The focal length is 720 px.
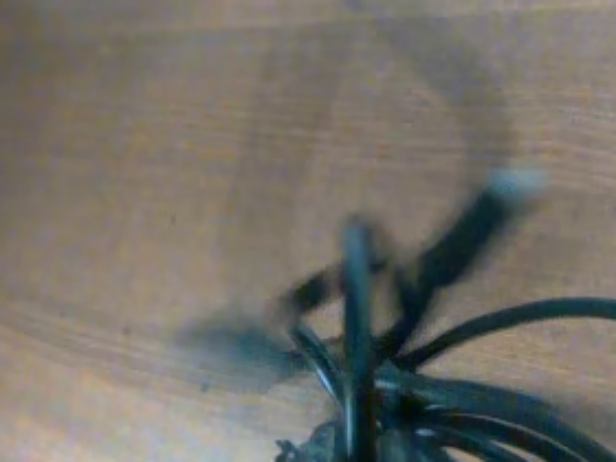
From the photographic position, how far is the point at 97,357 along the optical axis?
53.2cm

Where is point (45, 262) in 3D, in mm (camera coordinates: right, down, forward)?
(-212, 25, 602)

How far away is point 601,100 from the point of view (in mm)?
363

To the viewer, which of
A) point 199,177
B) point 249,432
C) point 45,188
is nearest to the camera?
point 249,432

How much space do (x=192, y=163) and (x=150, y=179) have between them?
0.138 feet

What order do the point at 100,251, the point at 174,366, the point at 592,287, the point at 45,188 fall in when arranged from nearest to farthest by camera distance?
the point at 592,287 → the point at 174,366 → the point at 100,251 → the point at 45,188

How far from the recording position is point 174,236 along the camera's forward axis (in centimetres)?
52.2

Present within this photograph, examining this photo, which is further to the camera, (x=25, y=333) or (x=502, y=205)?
(x=25, y=333)

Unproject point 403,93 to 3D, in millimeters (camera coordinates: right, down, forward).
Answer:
(60, -86, 440)

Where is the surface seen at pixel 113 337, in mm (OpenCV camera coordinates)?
(-138, 76, 529)

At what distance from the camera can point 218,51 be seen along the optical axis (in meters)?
0.56

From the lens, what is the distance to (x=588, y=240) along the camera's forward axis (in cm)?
34.7

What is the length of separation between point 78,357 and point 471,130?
33.3 centimetres

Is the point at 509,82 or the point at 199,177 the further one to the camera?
the point at 199,177

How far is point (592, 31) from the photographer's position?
1.237 ft

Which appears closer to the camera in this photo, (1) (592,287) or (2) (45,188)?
(1) (592,287)

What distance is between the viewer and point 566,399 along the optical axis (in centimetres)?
33.3

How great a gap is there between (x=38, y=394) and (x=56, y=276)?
9.2cm

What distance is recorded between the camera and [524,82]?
39.3 centimetres

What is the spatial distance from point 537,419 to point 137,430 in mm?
272

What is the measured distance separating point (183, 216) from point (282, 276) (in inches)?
4.20

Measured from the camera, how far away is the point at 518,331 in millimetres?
356

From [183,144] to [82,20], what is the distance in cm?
22.4
